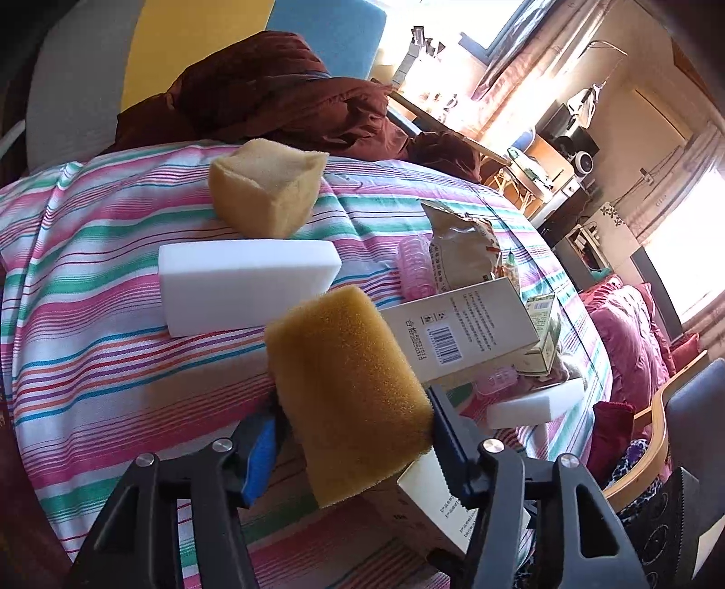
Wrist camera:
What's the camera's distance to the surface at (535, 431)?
8.5 inches
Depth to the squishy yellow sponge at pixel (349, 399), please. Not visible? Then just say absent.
3.6 inches
